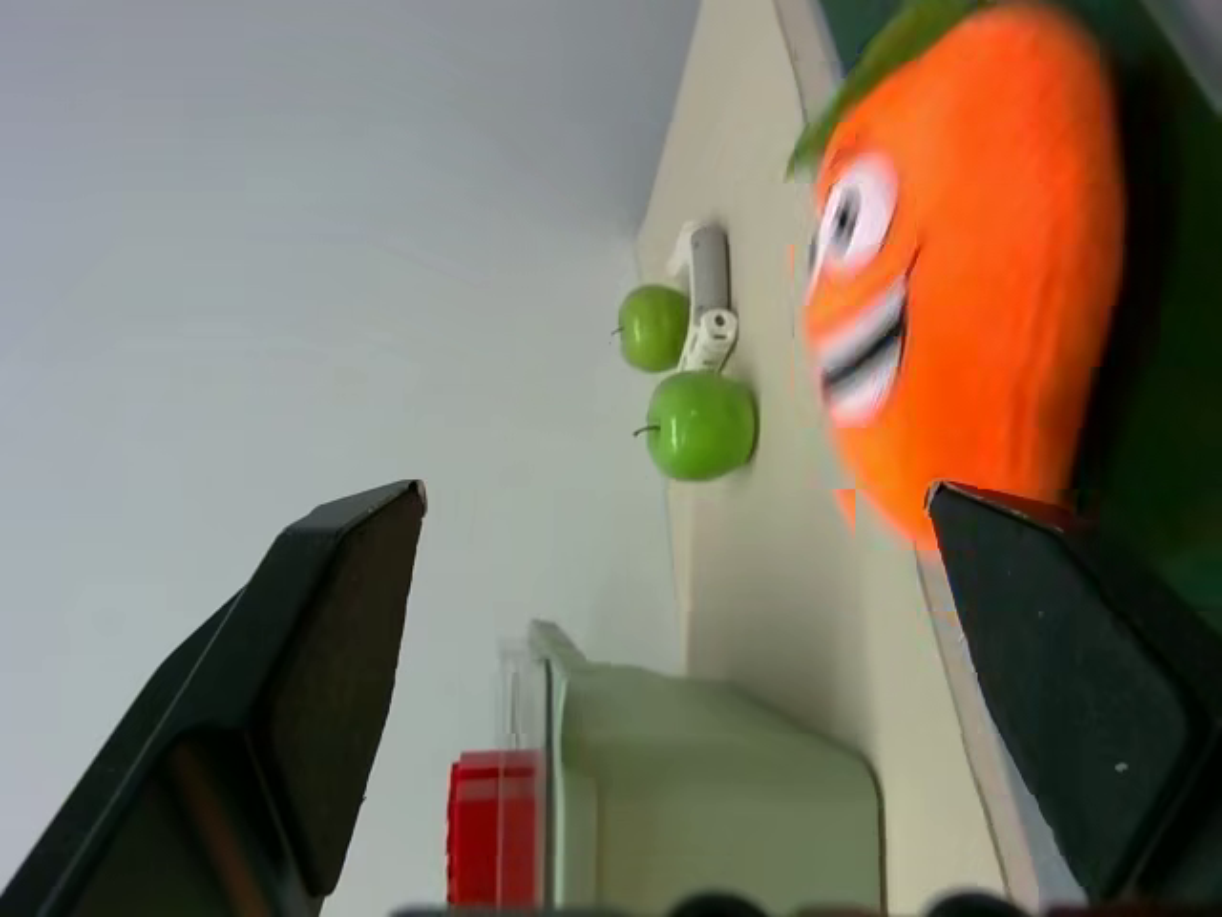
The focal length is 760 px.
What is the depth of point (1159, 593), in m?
0.069
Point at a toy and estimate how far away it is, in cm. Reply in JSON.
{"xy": [965, 276], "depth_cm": 15.1}
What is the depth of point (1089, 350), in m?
0.139
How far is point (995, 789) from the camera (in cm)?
25.1
